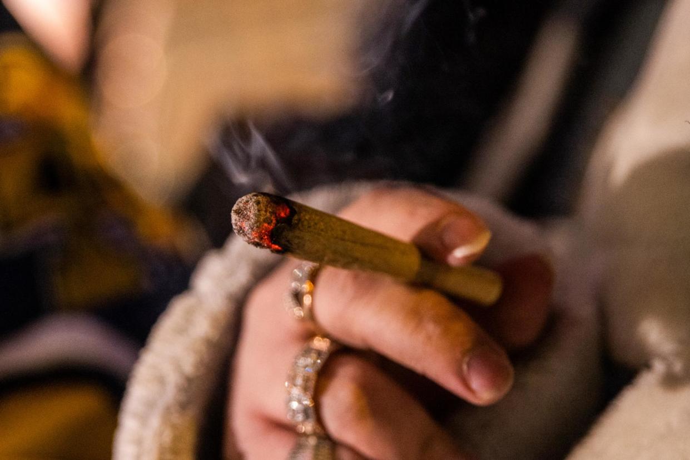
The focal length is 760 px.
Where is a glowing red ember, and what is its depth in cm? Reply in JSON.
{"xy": [258, 219], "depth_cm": 14.9}
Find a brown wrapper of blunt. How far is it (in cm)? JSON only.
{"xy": [352, 247], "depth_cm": 16.9}
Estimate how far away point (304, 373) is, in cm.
22.8
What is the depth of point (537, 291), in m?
0.222
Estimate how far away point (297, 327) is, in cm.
24.4
